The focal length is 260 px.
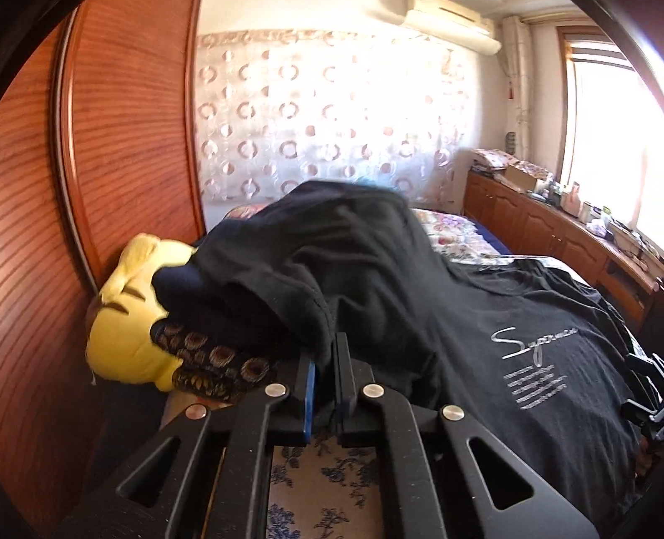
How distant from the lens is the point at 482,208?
75.52 inches

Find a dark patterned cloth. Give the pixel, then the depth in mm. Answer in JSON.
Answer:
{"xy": [215, 365], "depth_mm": 135}

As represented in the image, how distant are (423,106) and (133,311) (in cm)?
225.7

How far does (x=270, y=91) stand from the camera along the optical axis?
62.19 inches

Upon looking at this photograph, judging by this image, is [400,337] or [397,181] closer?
[400,337]

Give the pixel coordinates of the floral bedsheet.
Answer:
[323,499]

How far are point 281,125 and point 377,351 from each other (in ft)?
6.65

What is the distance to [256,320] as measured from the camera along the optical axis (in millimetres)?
131

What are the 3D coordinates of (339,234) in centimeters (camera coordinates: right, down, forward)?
(0.5, -2.4, 17.7)

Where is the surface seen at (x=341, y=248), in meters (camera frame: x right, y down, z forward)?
(0.006, -0.014, 0.173)

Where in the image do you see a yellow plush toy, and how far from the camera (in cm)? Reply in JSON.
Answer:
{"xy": [127, 332], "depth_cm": 33.7}

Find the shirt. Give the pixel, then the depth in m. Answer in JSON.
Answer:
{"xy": [457, 332], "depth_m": 0.223}

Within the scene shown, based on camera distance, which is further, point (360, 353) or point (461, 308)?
point (461, 308)

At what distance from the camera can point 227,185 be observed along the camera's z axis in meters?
1.95

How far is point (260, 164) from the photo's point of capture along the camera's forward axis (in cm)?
188.9

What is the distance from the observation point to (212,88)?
1.48 m

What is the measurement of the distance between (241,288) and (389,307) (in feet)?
0.27

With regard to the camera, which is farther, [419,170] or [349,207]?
[419,170]

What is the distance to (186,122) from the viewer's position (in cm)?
83.4

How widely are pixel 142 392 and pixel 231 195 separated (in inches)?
74.96

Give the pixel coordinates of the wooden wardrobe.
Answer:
(123, 143)

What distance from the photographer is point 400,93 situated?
165.4cm
